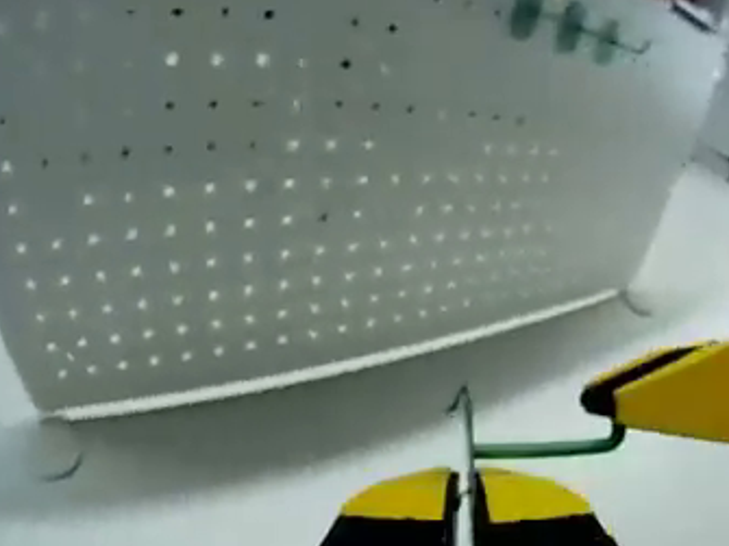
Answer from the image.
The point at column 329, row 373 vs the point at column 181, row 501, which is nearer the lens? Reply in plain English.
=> Looks like the point at column 181, row 501.
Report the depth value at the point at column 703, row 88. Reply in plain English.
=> Around 42.1 centimeters.
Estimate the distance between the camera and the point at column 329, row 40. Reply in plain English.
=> Estimated at 24.5 centimeters.
